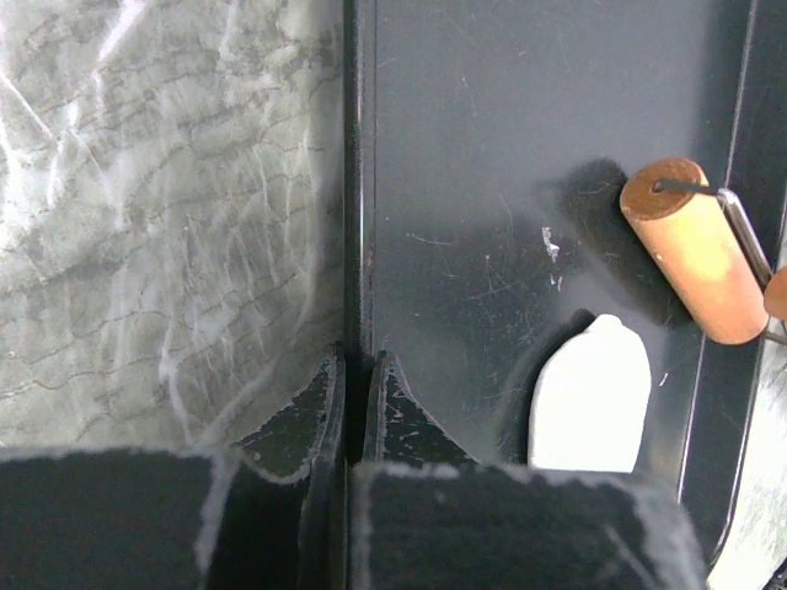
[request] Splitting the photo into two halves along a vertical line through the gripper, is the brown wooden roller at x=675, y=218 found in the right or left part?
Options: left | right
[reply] right
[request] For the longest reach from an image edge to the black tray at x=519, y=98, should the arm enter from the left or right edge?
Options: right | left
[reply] left
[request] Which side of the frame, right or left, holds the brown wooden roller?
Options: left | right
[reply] right
